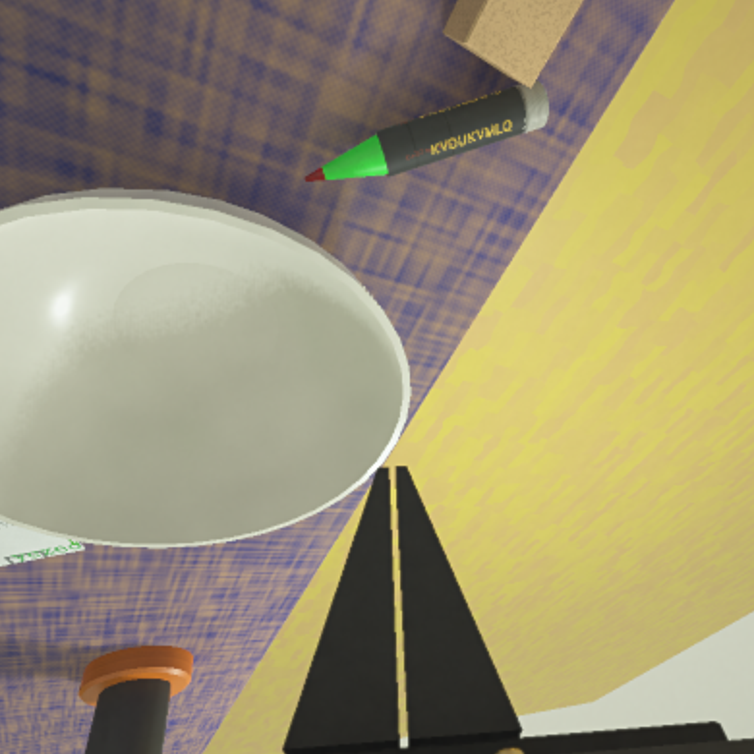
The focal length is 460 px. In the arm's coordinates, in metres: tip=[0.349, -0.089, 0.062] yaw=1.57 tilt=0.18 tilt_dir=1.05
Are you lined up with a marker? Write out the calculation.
Marker: pixel (443, 134)
Going straight down, the gripper lands at: (360, 330)
Gap right in the image ≈ 0.038 m
Gap up in the image ≈ 0.074 m
Image right, in the arm's axes = (cos(yaw), sin(yaw)) = (cos(1.57), sin(1.57)) = (0.001, 1.000)
Image up, in the arm's axes = (-sin(yaw), cos(yaw)) = (-1.000, 0.001)
Move = gap right × image right + gap up × image up = 0.038 × (0.001, 1.000) + 0.074 × (-1.000, 0.001) = (-0.074, 0.038) m
New position = tip + move = (0.349, -0.089) + (-0.074, 0.038) = (0.275, -0.051) m
Distance to move = √((-0.074)² + 0.038²) = 0.083 m
Lined up (within 0.02 m)? 0.083 ≥ 0.02, so no
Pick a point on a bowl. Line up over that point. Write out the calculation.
Bowl: pixel (130, 370)
Going straight down, the gripper lands at: (360, 330)
Gap right in the image ≈ -0.106 m
Gap up in the image ≈ -0.025 m
Image right, in the arm's axes = (cos(yaw), sin(yaw)) = (cos(1.57), sin(1.57)) = (0.001, 1.000)
Image up, in the arm's axes = (-sin(yaw), cos(yaw)) = (-1.000, 0.001)
Move = gap right × image right + gap up × image up = -0.106 × (0.001, 1.000) + (-0.025) × (-1.000, 0.001) = (0.025, -0.106) m
New position = tip + move = (0.349, -0.089) + (0.025, -0.106) = (0.374, -0.195) m
Distance to move = √(0.025² + (-0.106)²) = 0.109 m
Already lined up (within 0.02 m)? 0.109 ≥ 0.02, so no
